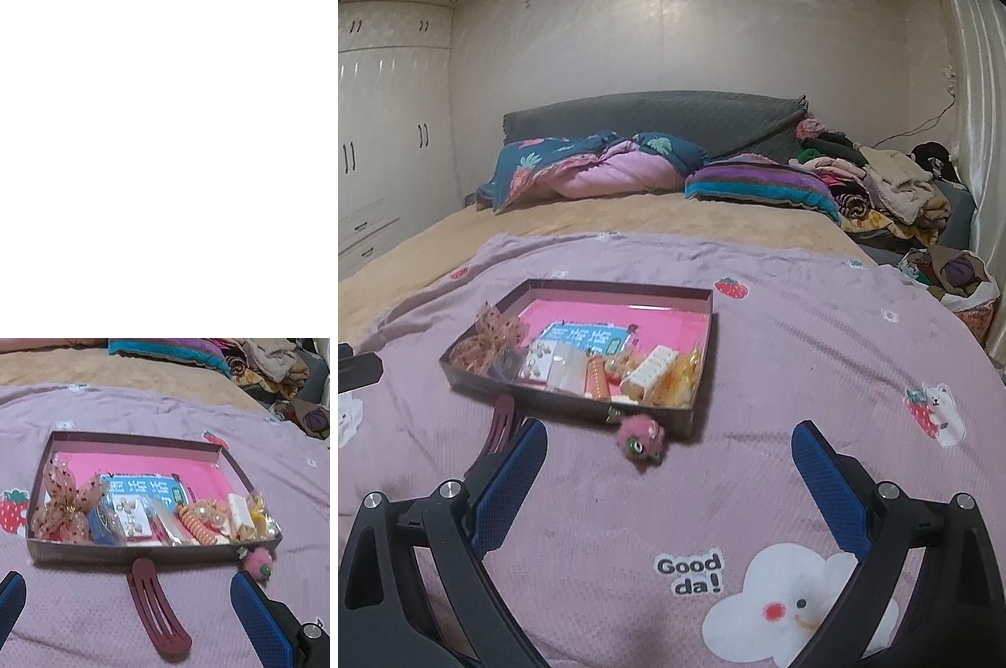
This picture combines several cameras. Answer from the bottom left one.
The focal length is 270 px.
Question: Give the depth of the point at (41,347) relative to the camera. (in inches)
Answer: 39.1 inches

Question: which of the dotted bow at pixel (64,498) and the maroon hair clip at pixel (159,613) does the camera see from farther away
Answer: the dotted bow

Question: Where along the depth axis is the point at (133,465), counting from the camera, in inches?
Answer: 16.6 inches

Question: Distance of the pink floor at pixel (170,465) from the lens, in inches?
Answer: 17.6 inches

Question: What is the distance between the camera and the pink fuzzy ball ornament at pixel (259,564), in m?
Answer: 0.292 metres

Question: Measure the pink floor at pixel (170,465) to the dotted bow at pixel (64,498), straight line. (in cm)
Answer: 20.9 centimetres

